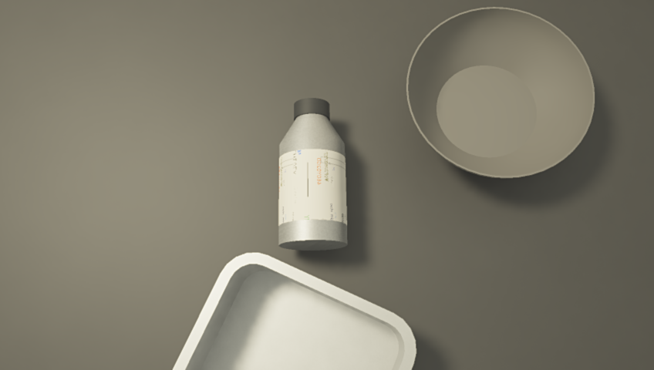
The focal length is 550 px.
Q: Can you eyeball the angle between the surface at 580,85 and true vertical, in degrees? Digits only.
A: 25
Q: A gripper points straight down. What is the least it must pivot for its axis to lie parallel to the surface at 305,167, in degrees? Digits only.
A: 81
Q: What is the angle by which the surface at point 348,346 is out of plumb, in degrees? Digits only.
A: 90
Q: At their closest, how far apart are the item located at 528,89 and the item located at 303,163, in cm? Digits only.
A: 5.8
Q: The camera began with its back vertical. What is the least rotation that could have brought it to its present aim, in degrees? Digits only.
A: 75
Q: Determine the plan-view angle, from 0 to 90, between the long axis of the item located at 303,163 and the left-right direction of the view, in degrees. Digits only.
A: 89
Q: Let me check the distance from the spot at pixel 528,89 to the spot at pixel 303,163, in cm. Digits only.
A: 21.1
